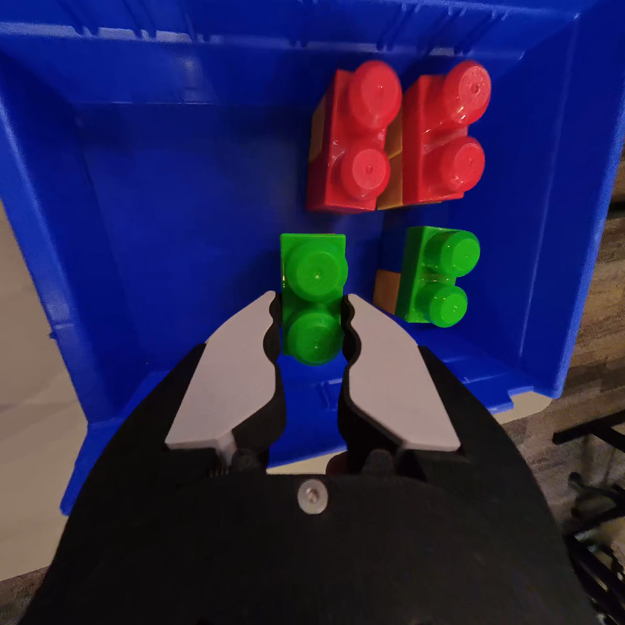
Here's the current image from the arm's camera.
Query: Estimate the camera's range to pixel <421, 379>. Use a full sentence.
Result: From where the picture was taken, pixel <421, 379> is about 8 cm away.
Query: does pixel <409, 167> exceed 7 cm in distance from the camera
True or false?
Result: True
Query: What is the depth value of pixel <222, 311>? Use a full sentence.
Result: The distance from the camera to pixel <222, 311> comes out to 21 cm.
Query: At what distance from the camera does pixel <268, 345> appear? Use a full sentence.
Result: The scene depth at pixel <268, 345> is 10 cm.
